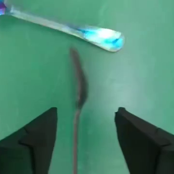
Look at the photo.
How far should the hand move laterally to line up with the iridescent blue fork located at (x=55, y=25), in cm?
3.0cm to the left to line up with the iridescent blue fork located at (x=55, y=25).
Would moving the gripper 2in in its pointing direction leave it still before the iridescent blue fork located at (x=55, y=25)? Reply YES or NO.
YES
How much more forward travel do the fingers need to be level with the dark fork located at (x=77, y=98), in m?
0.068m forward.
